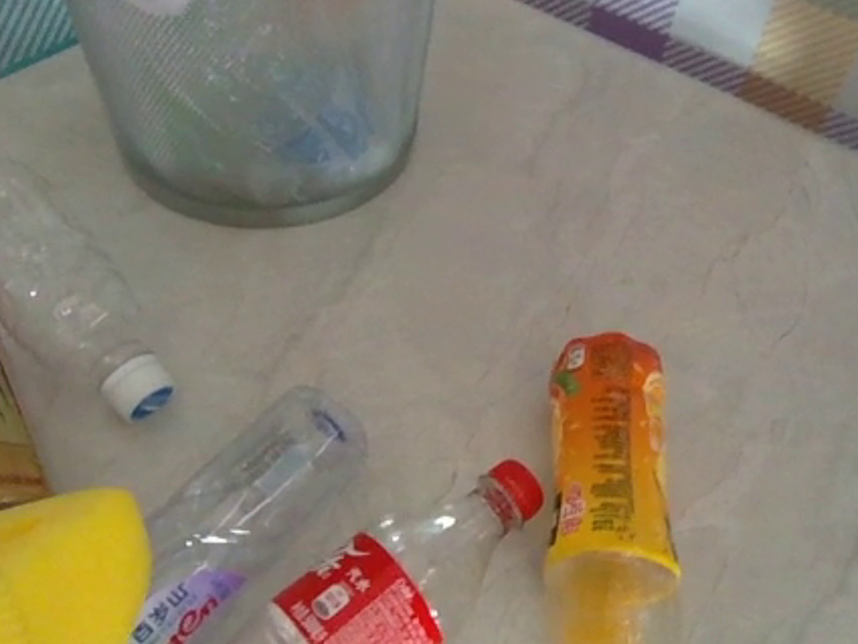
Horizontal position check: is the orange juice bottle at (614, 561) right or left of the white cap at (136, 389) in the image?
A: left
B: right
B
What vertical direction in the picture is the orange juice bottle at (614, 561) from the white cap at (136, 389), up or down?
A: up
B: down
B
